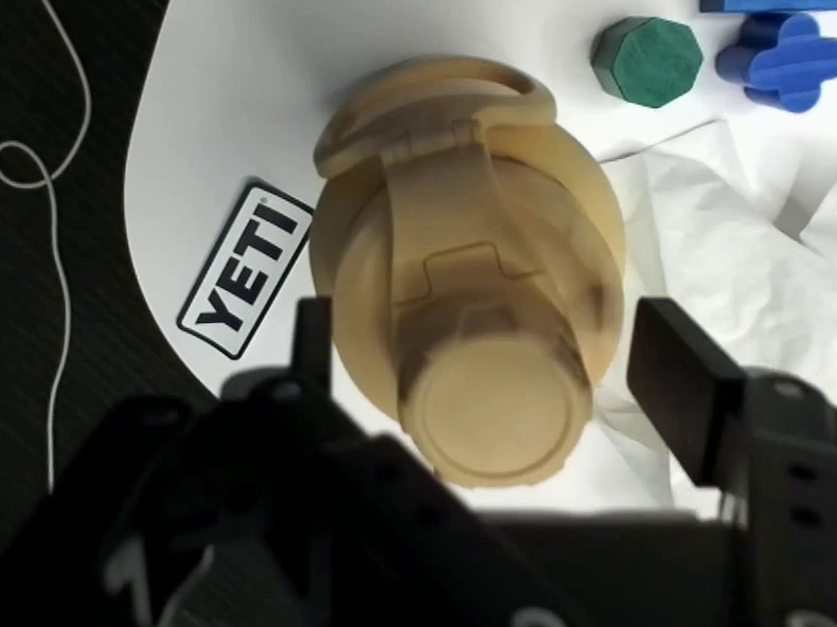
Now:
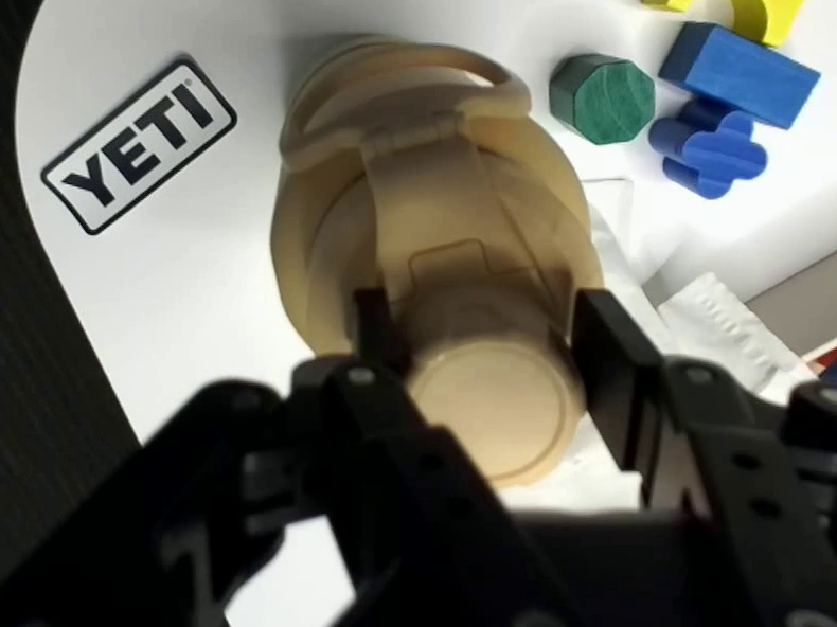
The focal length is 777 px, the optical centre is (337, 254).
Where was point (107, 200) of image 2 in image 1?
[237, 325]
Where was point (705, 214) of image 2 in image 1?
[810, 123]
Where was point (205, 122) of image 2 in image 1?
[291, 227]
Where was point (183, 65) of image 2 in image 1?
[255, 187]
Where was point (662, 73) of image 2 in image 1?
[702, 8]
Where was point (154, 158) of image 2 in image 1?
[261, 274]
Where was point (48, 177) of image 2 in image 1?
[183, 323]
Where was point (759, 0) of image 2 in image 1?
out of view
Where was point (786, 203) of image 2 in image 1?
out of view
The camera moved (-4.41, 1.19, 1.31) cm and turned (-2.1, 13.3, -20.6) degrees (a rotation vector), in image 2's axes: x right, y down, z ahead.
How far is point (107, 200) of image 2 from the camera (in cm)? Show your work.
Match in image 1: (237, 325)
Lens distortion: small
Without the rotation = (237, 325) rotated by (2.1, -13.3, 20.6) degrees = (34, 225)
Shift in x = 34 - 107 = -73 px
Pixels from centre = 34 - 337 = -303 px
Depth = (focal length * move right - pixels from centre * move ahead) / shift = (777 * (-4.41) - (-303) * 1.31) / (-73) = (-3426.57 - (-396.93)) / (-73) = -3029.64 / (-73) = 41.5 cm
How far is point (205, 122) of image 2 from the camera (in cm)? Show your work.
Match in image 1: (291, 227)
Lens distortion: small
Without the rotation = (291, 227) rotated by (2.1, -13.3, 20.6) degrees = (126, 149)
Shift in x = 126 - 205 = -79 px
Pixels from centre = 126 - 337 = -211 px
Depth = (focal length * move right - pixels from centre * move ahead) / shift = (777 * (-4.41) - (-211) * 1.31) / (-79) = (-3426.57 - (-276.41)) / (-79) = -3150.16 / (-79) = 39.9 cm
